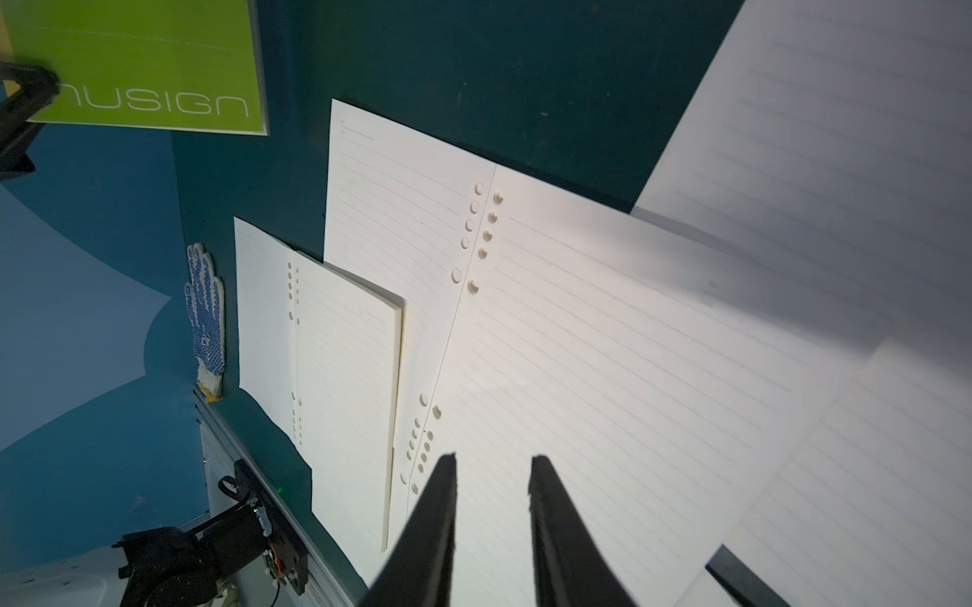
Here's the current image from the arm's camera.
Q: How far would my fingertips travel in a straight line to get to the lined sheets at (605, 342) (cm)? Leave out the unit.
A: 8
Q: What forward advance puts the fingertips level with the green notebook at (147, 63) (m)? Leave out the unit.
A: 0.20
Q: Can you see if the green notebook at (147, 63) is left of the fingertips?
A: yes
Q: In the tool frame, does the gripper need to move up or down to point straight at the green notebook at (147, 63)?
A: up
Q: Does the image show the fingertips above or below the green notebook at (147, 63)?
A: below
